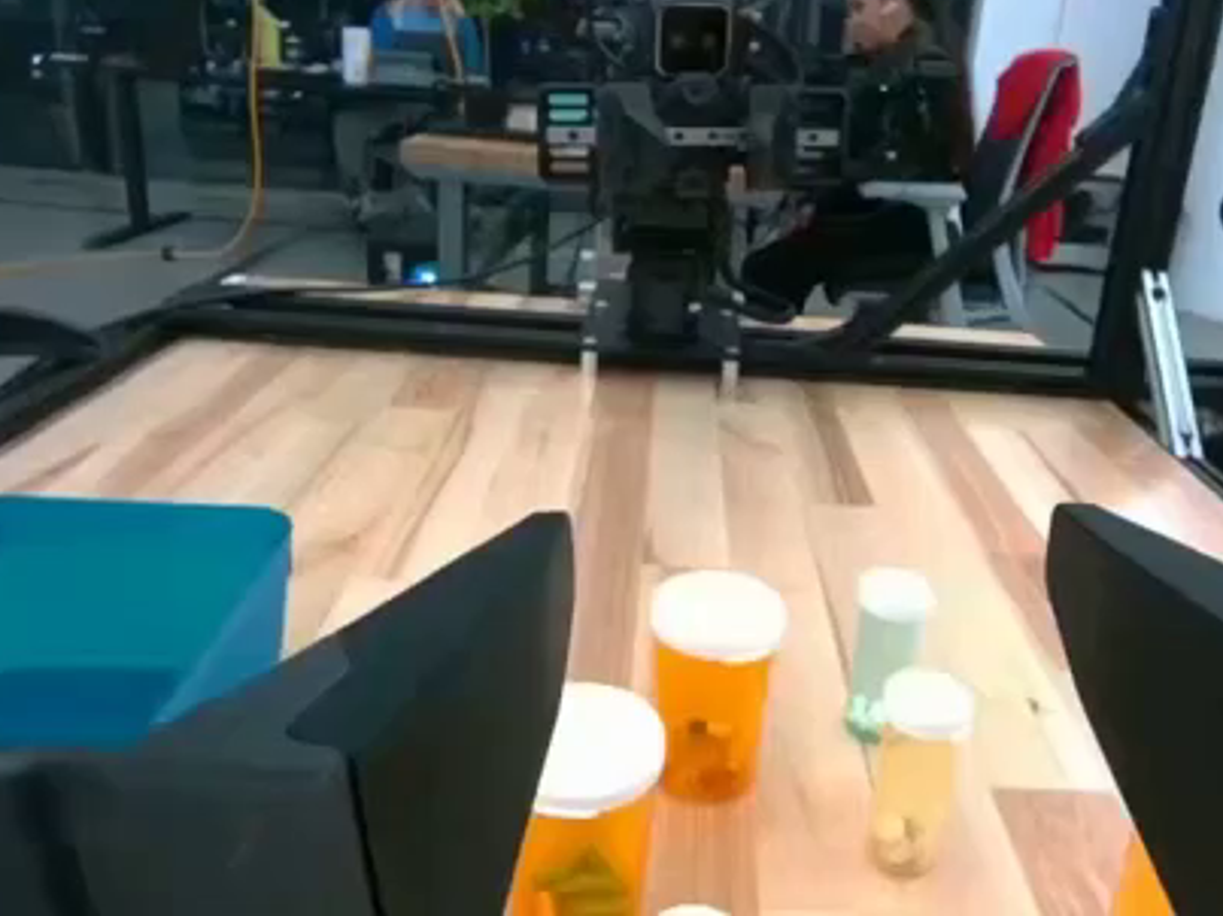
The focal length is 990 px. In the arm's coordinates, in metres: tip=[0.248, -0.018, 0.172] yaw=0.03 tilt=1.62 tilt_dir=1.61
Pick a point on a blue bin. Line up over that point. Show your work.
Blue bin: pixel (34, 623)
Going straight down, the gripper lands: below the image
Error right in the image ≈ -0.255 m
Error up in the image ≈ 0.225 m
Image right, in the arm's axes = (cos(yaw), sin(yaw)) = (cos(0.03), sin(0.03)) = (1.000, 0.030)
Image up, in the arm's axes = (-sin(yaw), cos(yaw)) = (-0.030, 1.000)
Move = error right * image right + error up * image up = -0.255 * (1.000, 0.030) + 0.225 * (-0.030, 1.000) = (-0.262, 0.217) m
New position = tip + move = (0.248, -0.018) + (-0.262, 0.217) = (-0.014, 0.199) m
Length of the move = sqrt((-0.262)^2 + 0.217^2) = 0.340 m
Lined up to begin with (within 0.02 m)? 0.340 >= 0.02, so no
